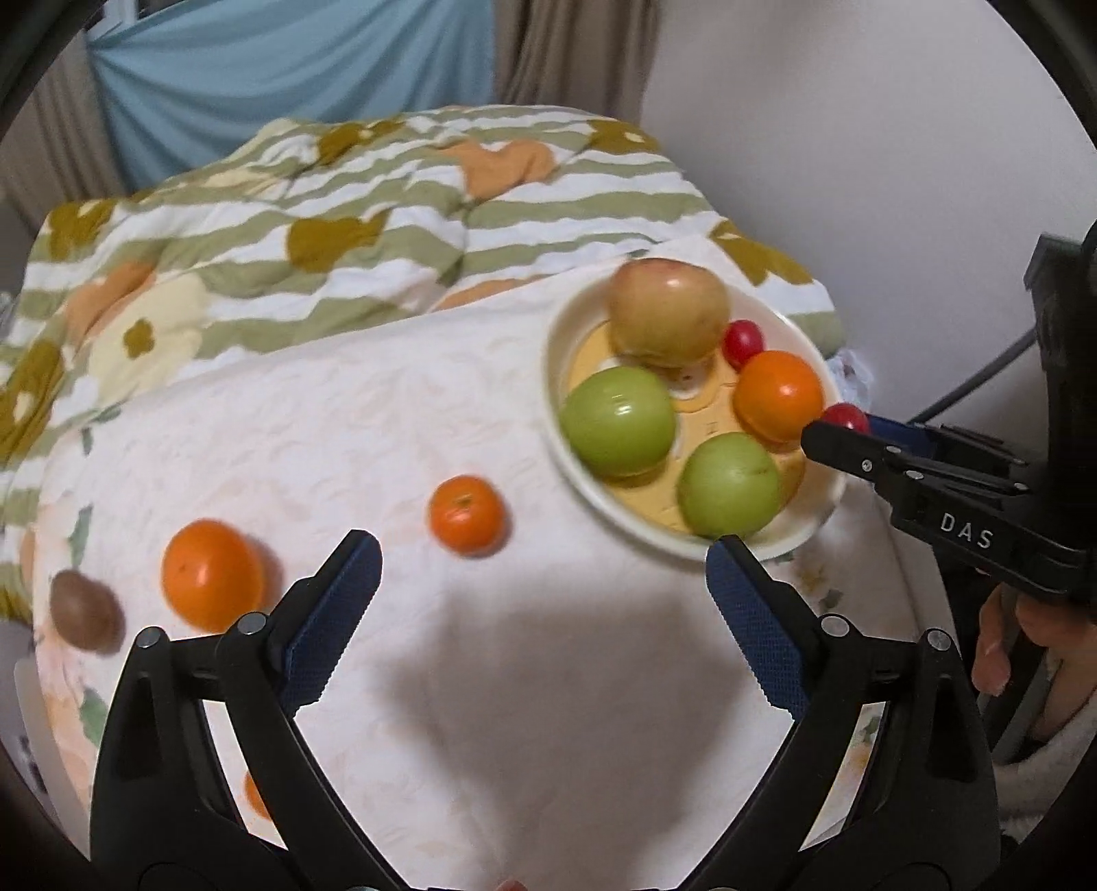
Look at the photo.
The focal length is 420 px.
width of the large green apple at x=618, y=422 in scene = 5.1cm
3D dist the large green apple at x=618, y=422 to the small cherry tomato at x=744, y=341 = 12.7cm
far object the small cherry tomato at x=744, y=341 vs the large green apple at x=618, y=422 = the small cherry tomato
